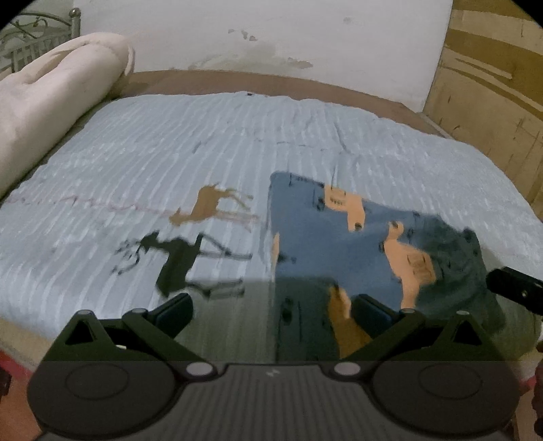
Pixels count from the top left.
[request] Depth estimate for the pale blue striped bedspread near (204, 142), please. [centimeters] Reply in plain English.
[reply] Relative to the camera, the pale blue striped bedspread near (204, 142) sits at a depth of 36.4 cm.
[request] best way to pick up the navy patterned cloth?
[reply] pinch a raised fold and lift
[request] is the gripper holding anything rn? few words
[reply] no, looks empty
[request] Need depth of pixel (111, 394) from the camera. [centimeters] Reply in plain English.
[reply] From the viewpoint of this photo, pixel (111, 394) is 4.1 cm away.
[request] What's the camera depth reading for pixel (475, 146) in centimeters? Reply in plain English.
[reply] Relative to the camera, pixel (475, 146) sits at a depth of 82.7 cm.
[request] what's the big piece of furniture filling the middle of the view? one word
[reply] bed
